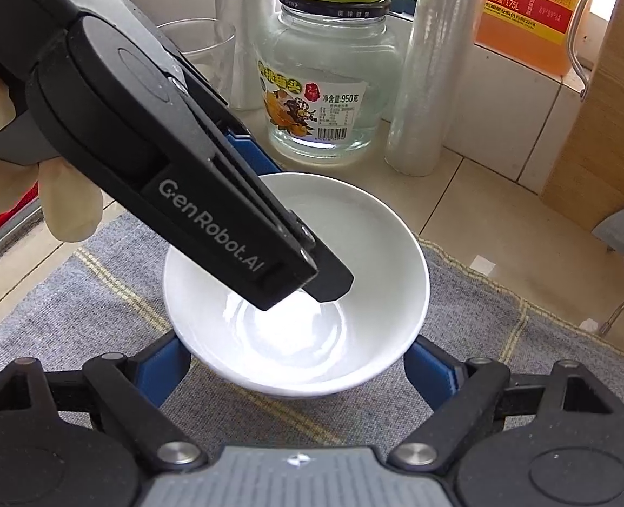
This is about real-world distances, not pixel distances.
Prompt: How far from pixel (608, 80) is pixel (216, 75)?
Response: Roughly 27.7 centimetres.

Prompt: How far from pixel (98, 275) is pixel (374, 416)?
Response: Roughly 18.6 centimetres.

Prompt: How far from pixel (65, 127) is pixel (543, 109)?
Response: Roughly 33.5 centimetres.

